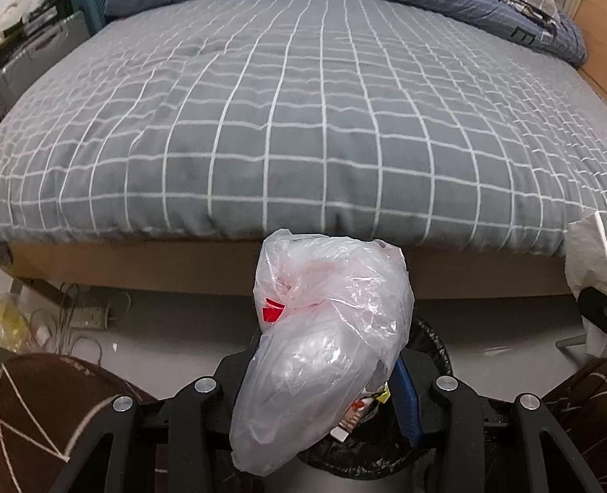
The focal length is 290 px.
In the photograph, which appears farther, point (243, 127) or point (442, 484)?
point (243, 127)

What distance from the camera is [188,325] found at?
2.185 feet

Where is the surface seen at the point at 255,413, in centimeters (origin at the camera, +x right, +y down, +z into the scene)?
(-1.3, 4.0, 6.1)

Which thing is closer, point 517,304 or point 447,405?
point 447,405

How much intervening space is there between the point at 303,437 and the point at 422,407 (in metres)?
0.03

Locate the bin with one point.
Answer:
(430,352)

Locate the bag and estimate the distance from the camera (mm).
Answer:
[323,352], 64 mm

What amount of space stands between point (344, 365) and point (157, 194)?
238 millimetres

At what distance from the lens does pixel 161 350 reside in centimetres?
63.0

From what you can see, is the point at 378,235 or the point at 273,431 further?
the point at 378,235

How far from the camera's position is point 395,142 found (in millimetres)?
237

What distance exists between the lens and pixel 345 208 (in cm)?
23.6

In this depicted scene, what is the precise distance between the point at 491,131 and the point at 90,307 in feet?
3.17

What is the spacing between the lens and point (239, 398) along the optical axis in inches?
2.62

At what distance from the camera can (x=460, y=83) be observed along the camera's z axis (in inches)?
13.12

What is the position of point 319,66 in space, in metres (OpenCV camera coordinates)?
(0.017, -0.237, 0.326)

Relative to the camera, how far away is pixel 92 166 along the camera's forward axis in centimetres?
23.7

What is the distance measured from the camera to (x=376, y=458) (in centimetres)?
32.5

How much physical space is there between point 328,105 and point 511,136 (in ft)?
0.74
